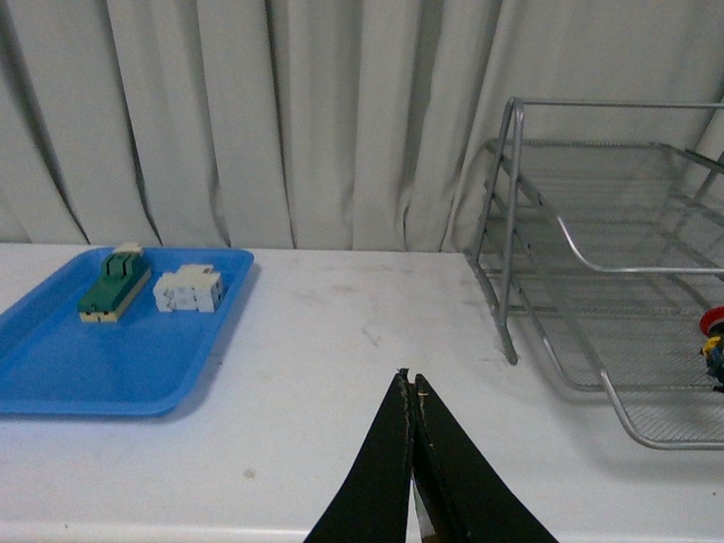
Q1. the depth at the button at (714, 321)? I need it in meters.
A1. Approximately 0.38 m.

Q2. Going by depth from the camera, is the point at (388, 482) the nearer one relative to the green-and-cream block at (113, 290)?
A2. Yes.

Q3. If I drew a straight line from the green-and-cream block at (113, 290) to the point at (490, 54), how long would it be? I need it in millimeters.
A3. Roughly 563 mm.

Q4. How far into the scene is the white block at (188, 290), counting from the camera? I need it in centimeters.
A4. Depth: 57 cm.

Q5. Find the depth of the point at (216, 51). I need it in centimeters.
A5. It's 57 cm away.

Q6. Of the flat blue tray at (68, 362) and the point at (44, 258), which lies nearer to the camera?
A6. Pretty sure it's the flat blue tray at (68, 362).

